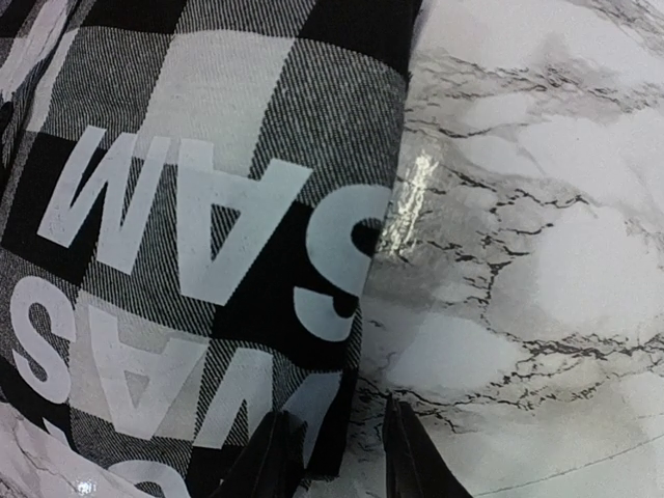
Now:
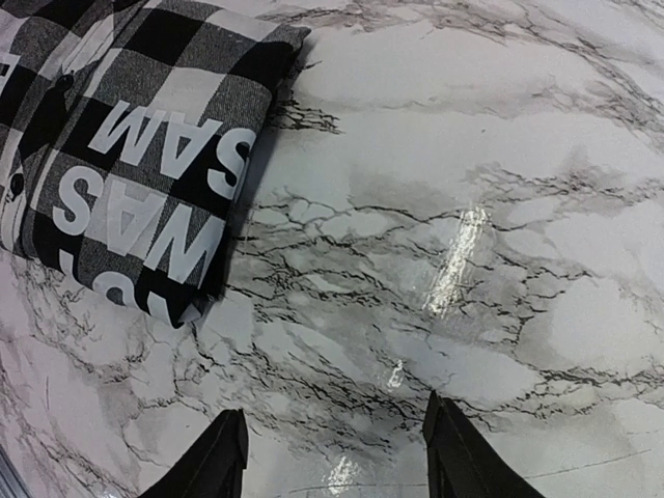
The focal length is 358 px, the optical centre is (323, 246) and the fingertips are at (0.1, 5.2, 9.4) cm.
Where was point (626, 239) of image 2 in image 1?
[628, 155]
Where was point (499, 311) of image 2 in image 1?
[458, 256]
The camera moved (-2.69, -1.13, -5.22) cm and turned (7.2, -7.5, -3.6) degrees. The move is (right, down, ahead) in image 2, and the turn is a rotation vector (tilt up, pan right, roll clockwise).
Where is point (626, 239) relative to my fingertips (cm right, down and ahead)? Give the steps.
Match in image 1: (628, 155)
Lens distortion: too large to triangulate
Depth by eye ≈ 13.5 cm
Right of the camera ≈ 15.2 cm
Down from the camera ≈ -0.4 cm
Offset = (right, down, depth) − fingertips = (15.2, -0.4, 13.5) − (0.1, 5.2, 9.4) = (15.1, -5.6, 4.1) cm
Between the fingers? no
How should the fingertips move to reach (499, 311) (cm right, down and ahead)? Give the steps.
Match in image 1: (458, 256)
Lens distortion: too large to triangulate
Depth by eye ≈ 14.7 cm
Right of the camera ≈ 8.0 cm
Down from the camera ≈ 3.0 cm
Offset = (right, down, depth) − fingertips = (8.0, 3.0, 14.7) − (0.1, 5.2, 9.4) = (7.9, -2.2, 5.3) cm
Between the fingers? no
